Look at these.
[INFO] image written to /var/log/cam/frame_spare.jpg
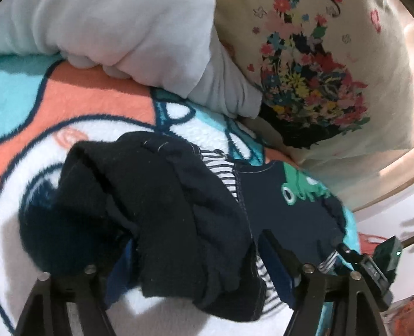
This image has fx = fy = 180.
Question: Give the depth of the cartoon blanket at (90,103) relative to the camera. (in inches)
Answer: 5.3 in.

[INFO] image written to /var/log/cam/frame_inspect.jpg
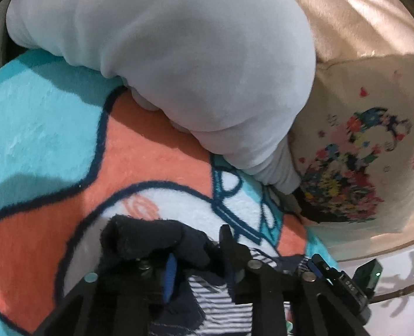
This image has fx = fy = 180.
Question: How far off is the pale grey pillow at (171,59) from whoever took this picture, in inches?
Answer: 3.6 in.

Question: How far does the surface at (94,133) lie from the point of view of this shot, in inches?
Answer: 5.1 in.

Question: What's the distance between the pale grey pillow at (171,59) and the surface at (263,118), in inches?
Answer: 3.1 in.

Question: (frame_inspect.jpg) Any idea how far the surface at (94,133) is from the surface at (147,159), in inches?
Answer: 2.1 in.

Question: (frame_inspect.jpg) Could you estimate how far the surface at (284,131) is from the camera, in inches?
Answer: 6.1 in.

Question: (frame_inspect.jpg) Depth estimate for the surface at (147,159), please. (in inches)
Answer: 6.2 in.

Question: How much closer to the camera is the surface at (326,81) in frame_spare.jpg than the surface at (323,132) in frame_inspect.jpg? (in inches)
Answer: 1.0 in.

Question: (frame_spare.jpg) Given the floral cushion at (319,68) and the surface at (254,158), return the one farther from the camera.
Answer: The surface at (254,158).

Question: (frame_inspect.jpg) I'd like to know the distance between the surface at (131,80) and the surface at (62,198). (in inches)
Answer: 4.0 in.

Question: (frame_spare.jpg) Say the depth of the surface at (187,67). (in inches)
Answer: 6.0 in.

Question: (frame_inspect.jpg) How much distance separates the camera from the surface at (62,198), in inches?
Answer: 3.8 in.

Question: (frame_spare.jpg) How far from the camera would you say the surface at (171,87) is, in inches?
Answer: 7.0 in.

